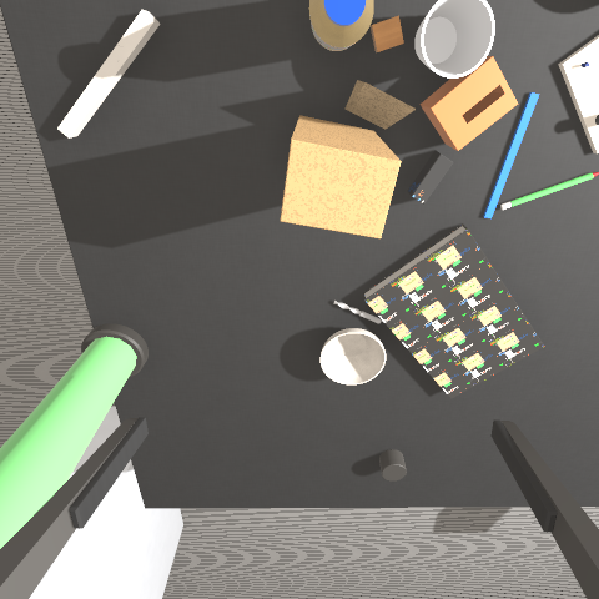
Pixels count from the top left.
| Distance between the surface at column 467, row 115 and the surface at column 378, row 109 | 0.11 meters |
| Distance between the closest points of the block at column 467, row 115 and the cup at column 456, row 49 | 0.01 meters |
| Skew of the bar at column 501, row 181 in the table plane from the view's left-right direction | 82 degrees |
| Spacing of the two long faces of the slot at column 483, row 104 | 0.01 meters |
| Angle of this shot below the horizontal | 60 degrees |
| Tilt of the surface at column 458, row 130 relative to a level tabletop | 0 degrees |
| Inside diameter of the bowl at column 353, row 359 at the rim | 0.09 meters |
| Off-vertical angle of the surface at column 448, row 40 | 89 degrees |
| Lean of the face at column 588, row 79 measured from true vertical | 90 degrees |
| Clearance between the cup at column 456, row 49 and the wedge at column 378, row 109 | 0.04 meters |
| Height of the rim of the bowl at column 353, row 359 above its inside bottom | 0.04 meters |
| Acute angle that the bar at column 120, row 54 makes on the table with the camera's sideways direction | 45 degrees |
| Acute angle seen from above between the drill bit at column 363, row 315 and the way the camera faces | 69 degrees |
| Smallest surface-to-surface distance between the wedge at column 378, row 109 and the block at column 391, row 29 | 0.03 meters |
